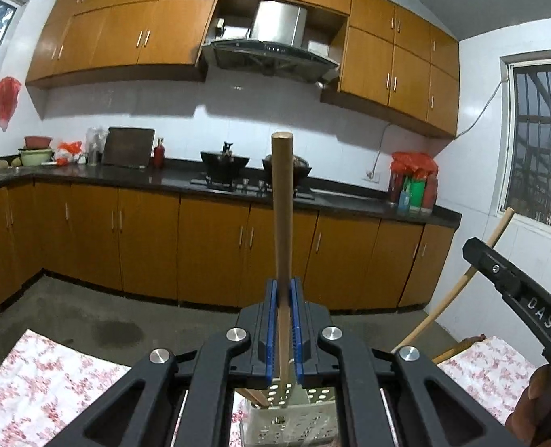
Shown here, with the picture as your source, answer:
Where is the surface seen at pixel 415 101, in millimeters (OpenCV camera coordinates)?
(1037, -915, 1480)

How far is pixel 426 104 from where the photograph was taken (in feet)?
4.907

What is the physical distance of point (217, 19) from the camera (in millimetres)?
1309

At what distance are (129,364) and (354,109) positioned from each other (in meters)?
2.249

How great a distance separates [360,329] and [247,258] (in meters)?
0.893

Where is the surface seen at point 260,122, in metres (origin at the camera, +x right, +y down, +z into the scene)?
(-0.118, -0.749, 1.746)

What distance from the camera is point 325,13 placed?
128.2 cm

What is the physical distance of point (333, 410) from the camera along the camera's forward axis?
0.681ft

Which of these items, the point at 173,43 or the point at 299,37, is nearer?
the point at 173,43

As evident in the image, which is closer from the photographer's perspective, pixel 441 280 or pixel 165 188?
pixel 165 188

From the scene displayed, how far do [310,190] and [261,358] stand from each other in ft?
5.790

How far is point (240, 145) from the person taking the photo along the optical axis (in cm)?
176.9

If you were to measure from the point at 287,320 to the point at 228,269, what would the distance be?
1.332 meters

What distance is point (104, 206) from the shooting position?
1.190 m

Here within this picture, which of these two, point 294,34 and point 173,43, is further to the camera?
point 294,34

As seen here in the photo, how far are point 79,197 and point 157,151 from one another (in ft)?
2.226

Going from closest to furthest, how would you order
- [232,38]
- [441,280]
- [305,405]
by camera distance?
[305,405] → [232,38] → [441,280]

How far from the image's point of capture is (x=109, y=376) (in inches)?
11.03

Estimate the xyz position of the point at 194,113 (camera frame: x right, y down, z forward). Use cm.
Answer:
(-60.5, -81.6, 165.7)

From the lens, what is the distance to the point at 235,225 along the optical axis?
133.8cm

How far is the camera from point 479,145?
1364 mm

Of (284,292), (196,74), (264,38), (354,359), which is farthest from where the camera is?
(196,74)

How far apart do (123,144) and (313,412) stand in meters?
1.983
